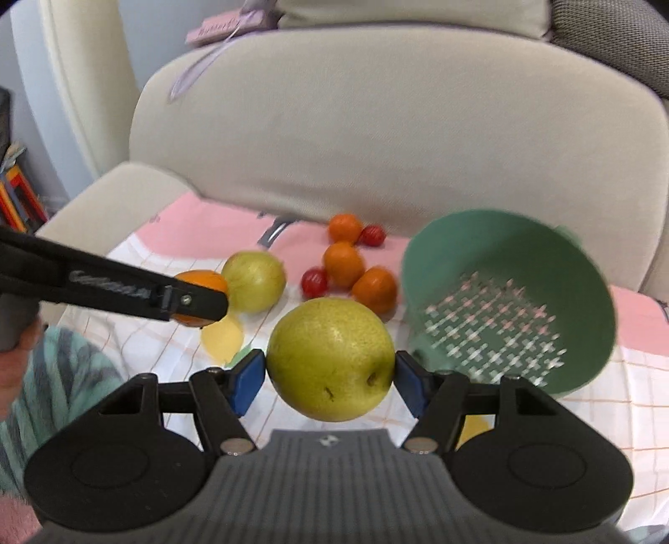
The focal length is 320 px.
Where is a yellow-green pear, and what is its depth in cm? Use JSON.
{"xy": [330, 359], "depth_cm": 11.5}
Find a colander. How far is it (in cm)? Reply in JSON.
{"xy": [508, 304], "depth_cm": 29.8}
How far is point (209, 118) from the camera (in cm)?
44.2
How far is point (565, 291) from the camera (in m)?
0.251
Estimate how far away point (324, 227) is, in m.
0.431
